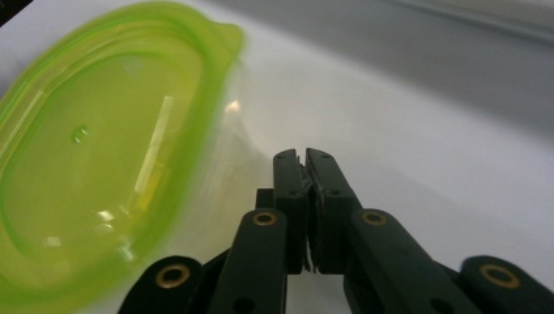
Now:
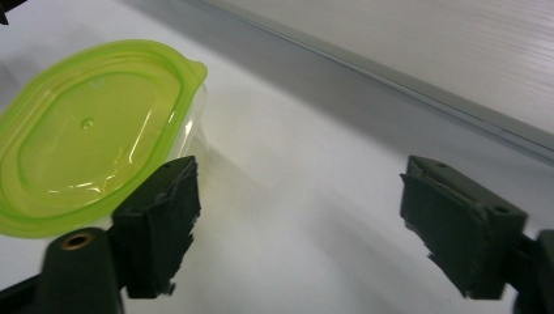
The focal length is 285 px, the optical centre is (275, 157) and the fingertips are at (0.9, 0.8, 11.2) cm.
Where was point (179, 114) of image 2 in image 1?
[204, 105]
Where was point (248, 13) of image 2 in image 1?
out of view
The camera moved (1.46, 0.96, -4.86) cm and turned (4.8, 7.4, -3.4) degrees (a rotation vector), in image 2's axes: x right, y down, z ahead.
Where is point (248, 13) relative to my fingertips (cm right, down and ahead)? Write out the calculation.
Match in image 1: out of view, so can't triangulate
Depth by eye ≈ 22.8 cm
Right of the camera = (x - centre x) * depth / focal length = (248 - 275) * 22.8 / 285 = -2.2 cm
Down from the camera = (y - centre y) * depth / focal length = (13 - 157) * 22.8 / 285 = -11.5 cm
Offset = (right, down, depth) - fingertips = (-2.2, -11.5, 22.8) - (0.9, 0.8, 11.2) = (-3.1, -12.3, 11.6) cm
Between the fingers? no
